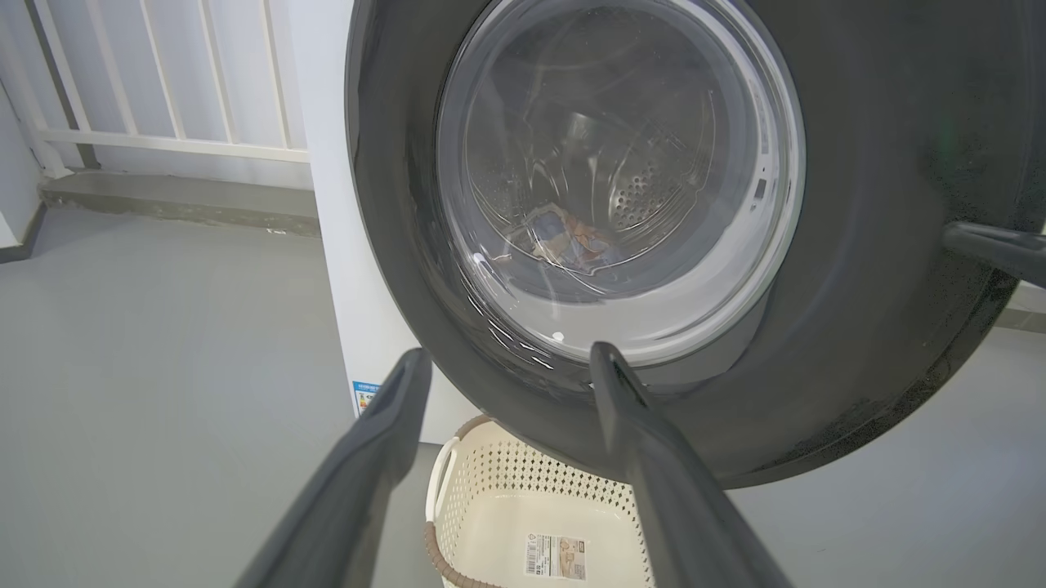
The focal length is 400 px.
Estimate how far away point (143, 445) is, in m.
0.56
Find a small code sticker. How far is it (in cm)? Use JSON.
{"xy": [553, 552], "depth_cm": 48.9}
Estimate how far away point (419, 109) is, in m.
0.36
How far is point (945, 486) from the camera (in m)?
0.62
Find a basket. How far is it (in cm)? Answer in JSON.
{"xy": [532, 521], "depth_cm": 52.2}
